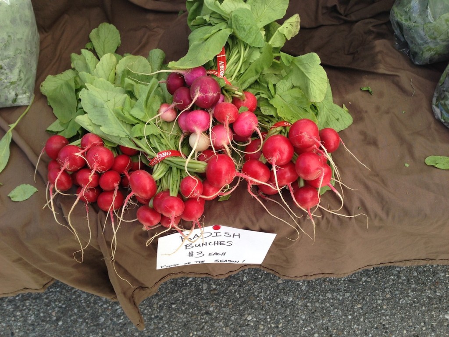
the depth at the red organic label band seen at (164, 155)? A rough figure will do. The camera sees the red organic label band seen at (164, 155) at a depth of 481 millimetres.
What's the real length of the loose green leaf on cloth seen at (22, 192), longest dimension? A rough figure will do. In the real world, the longest dimension of the loose green leaf on cloth seen at (22, 192) is about 31 millimetres.
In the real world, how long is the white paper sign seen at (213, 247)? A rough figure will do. The actual length of the white paper sign seen at (213, 247) is close to 132 millimetres.
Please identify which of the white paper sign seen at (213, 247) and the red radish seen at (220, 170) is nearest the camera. Of the red radish seen at (220, 170) and the white paper sign seen at (213, 247), the one nearer the lens is the red radish.
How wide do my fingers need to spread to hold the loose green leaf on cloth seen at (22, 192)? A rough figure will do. The loose green leaf on cloth seen at (22, 192) has a width of 18 millimetres.
